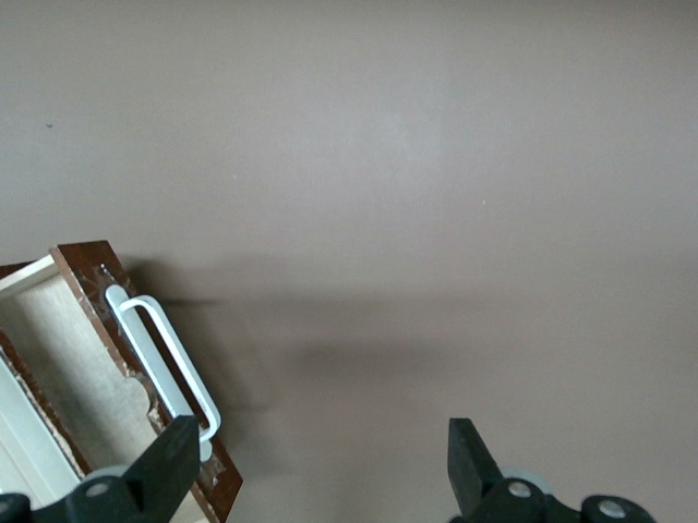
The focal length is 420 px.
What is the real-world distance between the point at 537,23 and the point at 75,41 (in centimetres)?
57.6

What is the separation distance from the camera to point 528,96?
526 millimetres

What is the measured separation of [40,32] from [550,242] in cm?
70.8

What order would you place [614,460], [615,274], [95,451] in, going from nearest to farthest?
[95,451] → [615,274] → [614,460]

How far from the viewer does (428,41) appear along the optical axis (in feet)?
1.700

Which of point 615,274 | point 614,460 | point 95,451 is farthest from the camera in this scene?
point 614,460

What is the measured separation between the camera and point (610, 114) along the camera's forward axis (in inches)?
20.75

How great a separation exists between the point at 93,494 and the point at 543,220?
1.848ft

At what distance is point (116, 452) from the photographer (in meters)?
0.497

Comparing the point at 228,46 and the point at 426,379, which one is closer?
the point at 228,46

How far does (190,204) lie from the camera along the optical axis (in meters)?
0.569

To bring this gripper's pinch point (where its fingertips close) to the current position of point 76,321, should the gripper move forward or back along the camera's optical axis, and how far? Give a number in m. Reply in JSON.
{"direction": "forward", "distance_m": 0.303}

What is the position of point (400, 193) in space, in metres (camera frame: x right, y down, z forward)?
(0.064, -0.097, 0.555)

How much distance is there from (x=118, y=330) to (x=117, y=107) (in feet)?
1.024

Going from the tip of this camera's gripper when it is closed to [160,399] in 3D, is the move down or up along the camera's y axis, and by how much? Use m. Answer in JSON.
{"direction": "down", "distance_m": 0.079}

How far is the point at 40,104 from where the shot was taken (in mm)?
550

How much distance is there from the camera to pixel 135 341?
41.6 cm

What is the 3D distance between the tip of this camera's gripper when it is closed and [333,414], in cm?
48.7

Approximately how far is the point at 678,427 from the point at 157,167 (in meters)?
0.817

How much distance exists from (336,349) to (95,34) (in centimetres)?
51.5

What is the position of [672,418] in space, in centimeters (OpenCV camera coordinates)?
(46.0, 21.8, 60.4)

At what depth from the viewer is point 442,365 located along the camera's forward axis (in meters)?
0.600

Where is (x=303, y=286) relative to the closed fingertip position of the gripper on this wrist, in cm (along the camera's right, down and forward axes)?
(-5.5, -2.6, 42.3)

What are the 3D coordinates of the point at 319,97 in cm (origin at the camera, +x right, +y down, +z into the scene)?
(-4.2, -21.6, 53.6)

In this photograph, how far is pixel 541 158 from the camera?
1.772ft
